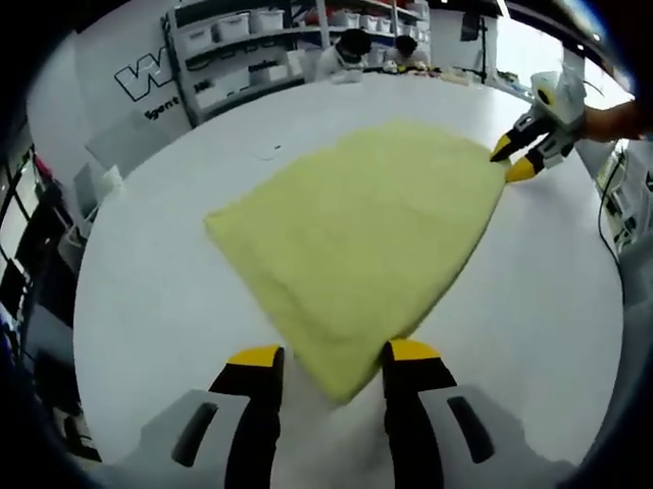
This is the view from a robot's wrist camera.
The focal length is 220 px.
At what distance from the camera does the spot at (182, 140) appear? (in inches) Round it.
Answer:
22 in
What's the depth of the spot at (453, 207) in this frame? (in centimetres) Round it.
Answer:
18 cm
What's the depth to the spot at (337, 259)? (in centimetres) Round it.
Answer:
16 cm
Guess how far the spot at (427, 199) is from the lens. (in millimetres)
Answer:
193 mm
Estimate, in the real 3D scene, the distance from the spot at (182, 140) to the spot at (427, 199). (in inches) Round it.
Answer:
30 in
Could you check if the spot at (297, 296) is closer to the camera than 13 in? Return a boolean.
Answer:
true
